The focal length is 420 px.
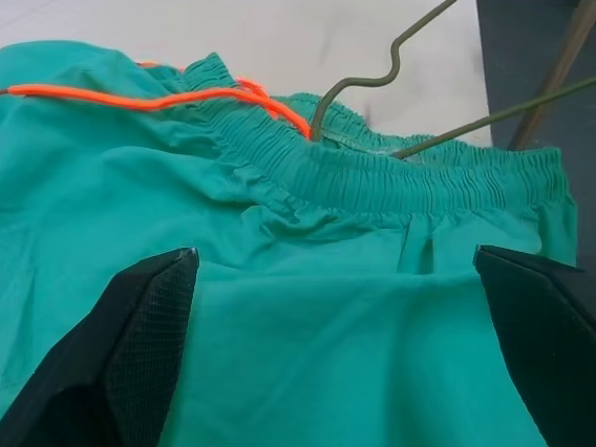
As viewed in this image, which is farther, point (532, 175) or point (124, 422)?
point (532, 175)

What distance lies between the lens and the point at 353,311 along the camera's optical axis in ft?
0.39

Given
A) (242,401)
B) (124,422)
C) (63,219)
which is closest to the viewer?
(124,422)

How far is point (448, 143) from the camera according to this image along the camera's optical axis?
194 millimetres

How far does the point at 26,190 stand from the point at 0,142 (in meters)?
0.02

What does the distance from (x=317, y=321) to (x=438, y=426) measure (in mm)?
41

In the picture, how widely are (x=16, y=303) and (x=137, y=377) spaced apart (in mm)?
85

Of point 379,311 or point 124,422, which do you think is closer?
point 124,422

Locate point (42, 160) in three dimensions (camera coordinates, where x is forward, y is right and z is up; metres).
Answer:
(0.152, -0.094, 0.023)

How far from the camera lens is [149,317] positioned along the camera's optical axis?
0.07 m

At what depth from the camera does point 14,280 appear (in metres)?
0.13

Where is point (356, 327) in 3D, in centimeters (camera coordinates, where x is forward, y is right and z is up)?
(11.7, 1.6, -2.9)

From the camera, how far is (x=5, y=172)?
0.481 ft

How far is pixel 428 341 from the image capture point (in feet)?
0.39

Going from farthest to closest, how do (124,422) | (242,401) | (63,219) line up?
(63,219) > (242,401) > (124,422)

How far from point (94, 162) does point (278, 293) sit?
0.304 ft

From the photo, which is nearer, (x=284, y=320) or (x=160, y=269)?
(x=160, y=269)

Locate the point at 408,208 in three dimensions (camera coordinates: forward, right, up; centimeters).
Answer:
(16.0, 4.2, 0.6)

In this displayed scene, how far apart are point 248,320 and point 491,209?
0.355 feet

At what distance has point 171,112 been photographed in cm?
17.9

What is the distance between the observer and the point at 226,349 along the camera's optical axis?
0.11 meters

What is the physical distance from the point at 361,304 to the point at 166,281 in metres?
0.06

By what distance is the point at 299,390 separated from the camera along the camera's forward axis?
0.11m
